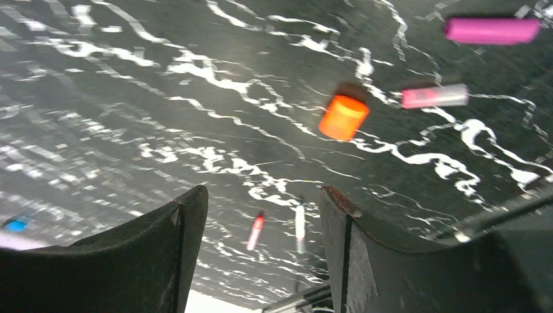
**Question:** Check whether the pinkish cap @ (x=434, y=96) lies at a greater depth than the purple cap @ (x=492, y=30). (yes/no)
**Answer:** Yes

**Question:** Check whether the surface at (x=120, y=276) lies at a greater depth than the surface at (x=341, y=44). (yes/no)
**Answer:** No

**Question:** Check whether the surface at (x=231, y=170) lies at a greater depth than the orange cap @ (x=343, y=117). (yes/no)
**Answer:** Yes

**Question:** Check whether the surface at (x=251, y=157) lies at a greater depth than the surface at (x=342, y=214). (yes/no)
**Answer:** Yes

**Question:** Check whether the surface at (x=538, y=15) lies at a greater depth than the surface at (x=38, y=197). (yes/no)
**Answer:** No

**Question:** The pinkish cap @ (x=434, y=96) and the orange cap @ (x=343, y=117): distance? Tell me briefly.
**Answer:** ~6.2 centimetres

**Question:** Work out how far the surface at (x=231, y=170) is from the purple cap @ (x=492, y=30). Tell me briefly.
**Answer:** ~24.7 centimetres

